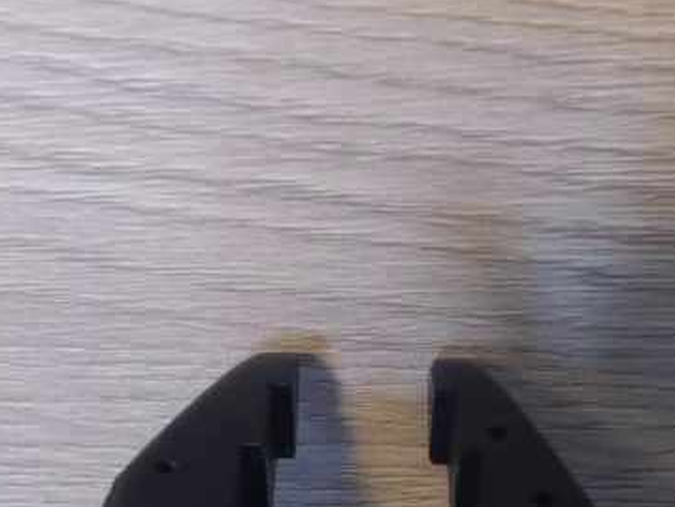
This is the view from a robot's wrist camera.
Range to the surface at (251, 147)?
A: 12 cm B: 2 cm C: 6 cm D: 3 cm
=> A
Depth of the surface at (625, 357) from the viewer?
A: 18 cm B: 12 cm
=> B
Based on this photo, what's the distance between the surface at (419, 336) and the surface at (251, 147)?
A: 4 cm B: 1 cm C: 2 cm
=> A
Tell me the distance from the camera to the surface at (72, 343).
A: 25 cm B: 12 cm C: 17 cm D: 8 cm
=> B
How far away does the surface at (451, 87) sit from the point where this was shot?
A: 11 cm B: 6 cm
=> A
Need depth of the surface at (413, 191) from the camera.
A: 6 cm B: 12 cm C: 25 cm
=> B
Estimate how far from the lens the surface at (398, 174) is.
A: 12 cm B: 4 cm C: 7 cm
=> A
